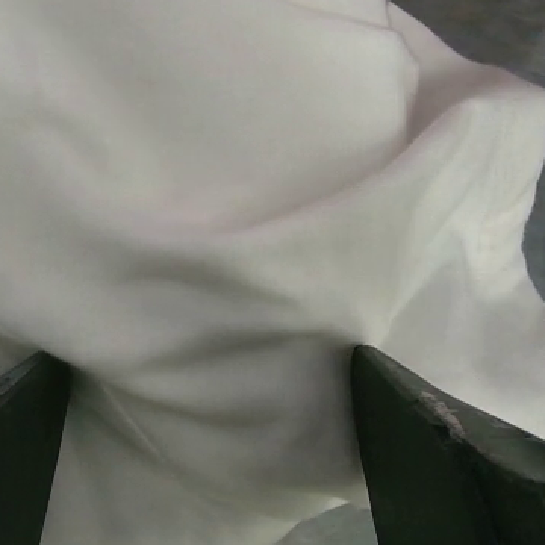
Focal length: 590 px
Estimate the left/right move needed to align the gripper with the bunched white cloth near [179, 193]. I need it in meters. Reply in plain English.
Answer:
Approximately 0.006 m to the left.
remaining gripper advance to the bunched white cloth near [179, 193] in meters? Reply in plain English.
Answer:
Roughly 0.020 m.
